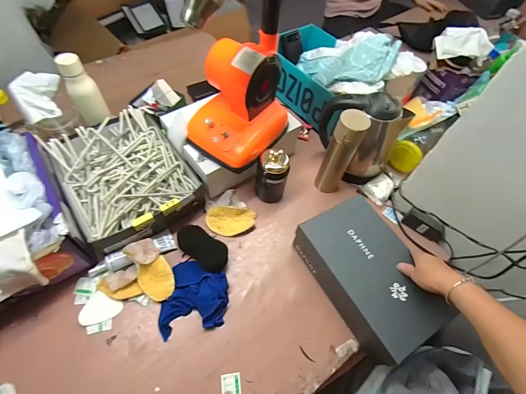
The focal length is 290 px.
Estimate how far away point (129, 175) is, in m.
0.662
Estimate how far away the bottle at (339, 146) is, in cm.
70.4
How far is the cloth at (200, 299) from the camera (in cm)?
60.1
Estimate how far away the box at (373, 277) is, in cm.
60.5
